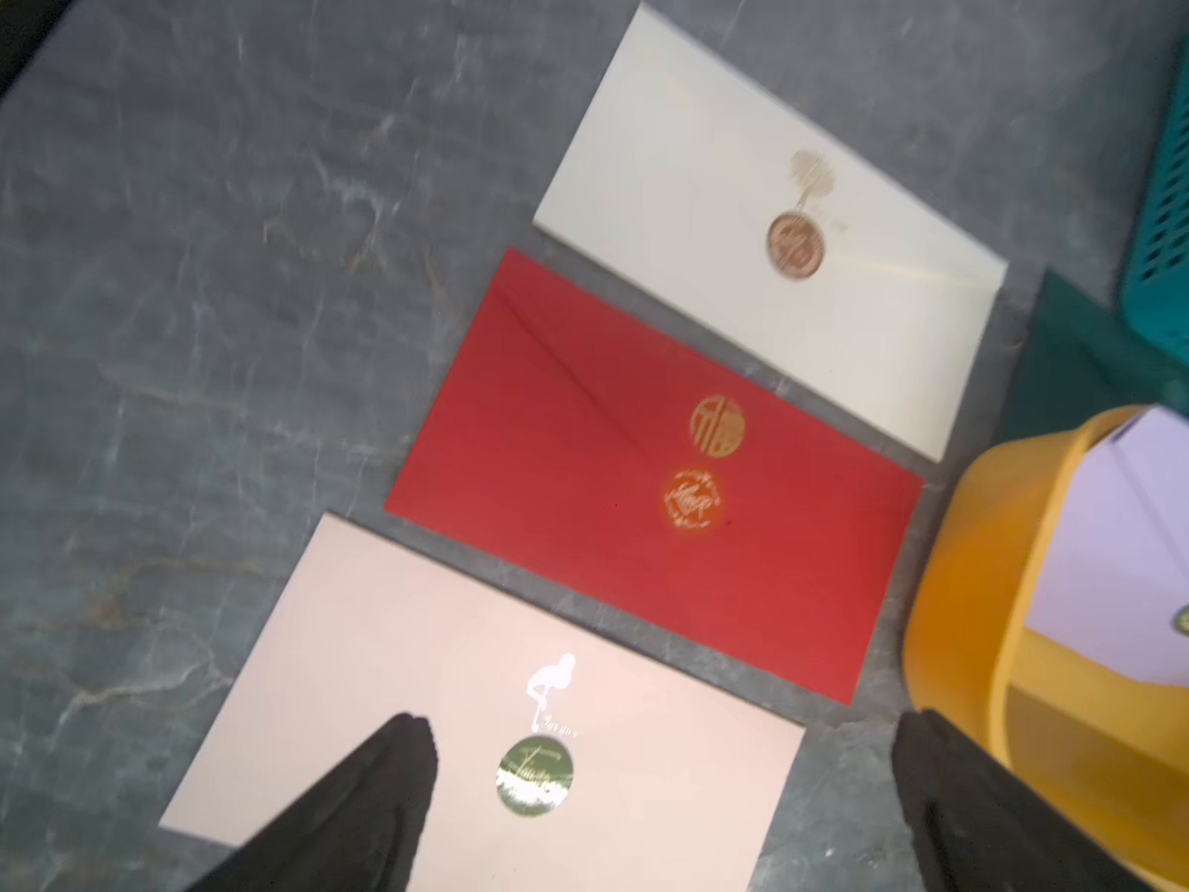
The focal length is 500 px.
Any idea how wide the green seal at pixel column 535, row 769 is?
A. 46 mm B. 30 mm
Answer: B
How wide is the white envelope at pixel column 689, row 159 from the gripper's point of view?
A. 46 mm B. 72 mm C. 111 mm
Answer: C
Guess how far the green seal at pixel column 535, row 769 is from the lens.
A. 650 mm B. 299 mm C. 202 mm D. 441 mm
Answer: C
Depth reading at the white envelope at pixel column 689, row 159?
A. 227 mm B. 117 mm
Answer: A
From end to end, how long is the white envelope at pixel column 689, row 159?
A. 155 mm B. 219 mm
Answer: B
